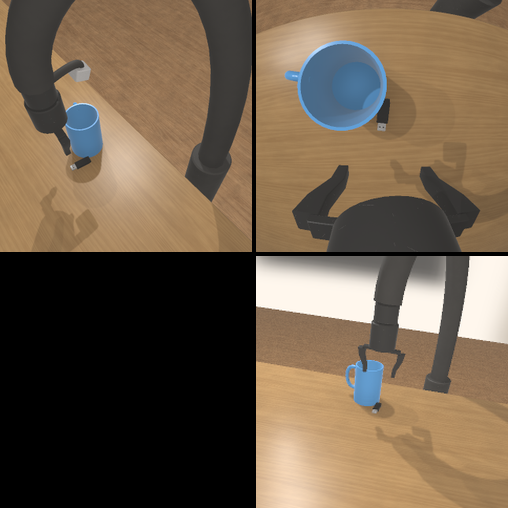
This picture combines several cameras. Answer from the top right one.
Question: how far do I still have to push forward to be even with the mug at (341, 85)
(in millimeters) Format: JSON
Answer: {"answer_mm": 119}

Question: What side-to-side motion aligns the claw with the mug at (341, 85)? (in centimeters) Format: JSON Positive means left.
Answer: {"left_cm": 5.7}

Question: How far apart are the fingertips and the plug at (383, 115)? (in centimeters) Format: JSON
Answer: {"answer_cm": 11.6}

